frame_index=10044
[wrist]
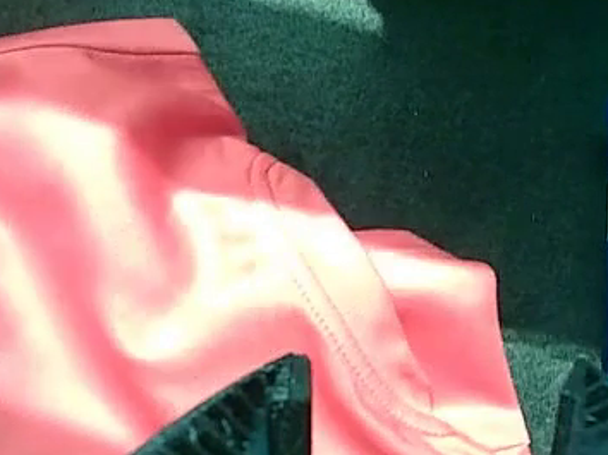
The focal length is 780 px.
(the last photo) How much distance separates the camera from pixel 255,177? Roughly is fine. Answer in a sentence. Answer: Looking through the camera, pixel 255,177 is about 285 mm away.
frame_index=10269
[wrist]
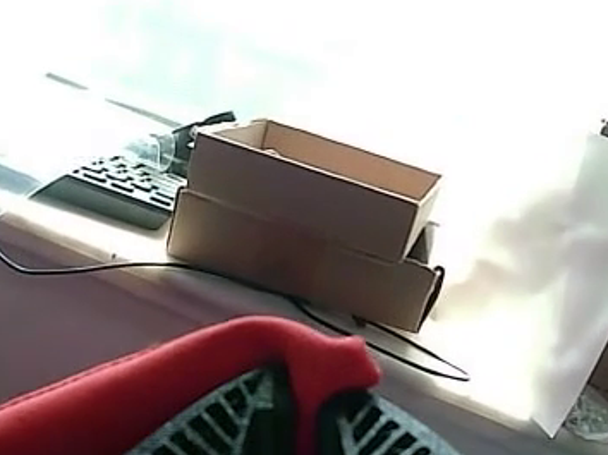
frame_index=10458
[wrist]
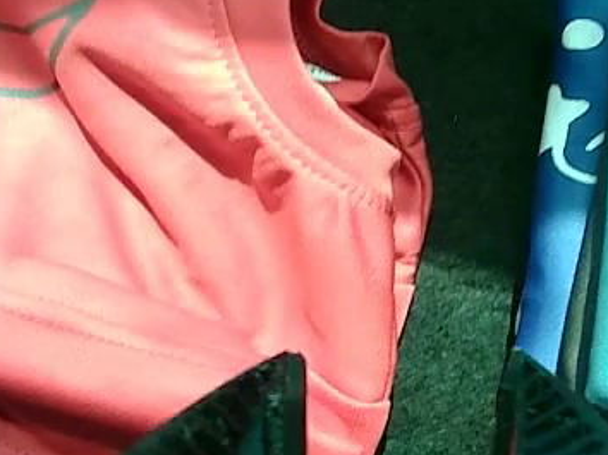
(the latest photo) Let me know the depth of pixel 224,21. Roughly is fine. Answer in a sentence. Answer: The distance between the lens and pixel 224,21 is 228 mm.
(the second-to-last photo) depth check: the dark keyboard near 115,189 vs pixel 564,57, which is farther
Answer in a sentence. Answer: Between the dark keyboard near 115,189 and pixel 564,57, the more distant from the lens is pixel 564,57.
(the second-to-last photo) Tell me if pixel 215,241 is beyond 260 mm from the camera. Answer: yes
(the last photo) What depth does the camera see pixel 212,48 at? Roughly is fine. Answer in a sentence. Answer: Measured from the camera, pixel 212,48 is 228 mm away.
